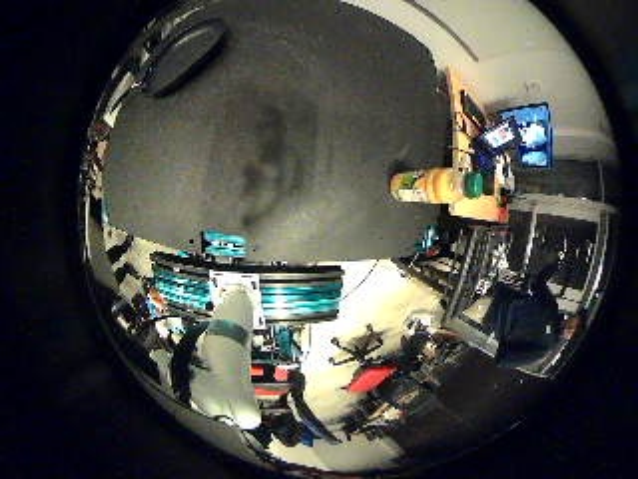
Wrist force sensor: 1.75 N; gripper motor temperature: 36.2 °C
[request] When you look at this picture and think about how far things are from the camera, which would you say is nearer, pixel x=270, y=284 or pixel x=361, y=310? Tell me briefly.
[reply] I'd say pixel x=270, y=284.
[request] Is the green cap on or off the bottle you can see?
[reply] The green cap is on the bottle.
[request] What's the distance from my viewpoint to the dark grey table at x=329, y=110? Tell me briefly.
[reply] I'd estimate 302 mm.
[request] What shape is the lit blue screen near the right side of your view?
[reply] Roughly rectangular
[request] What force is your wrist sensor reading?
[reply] 1.75 N
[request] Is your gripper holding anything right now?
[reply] No gripper can be seen holding anything in this view.
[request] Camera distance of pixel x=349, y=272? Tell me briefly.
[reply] Pixel x=349, y=272 sits about 1296 mm away.
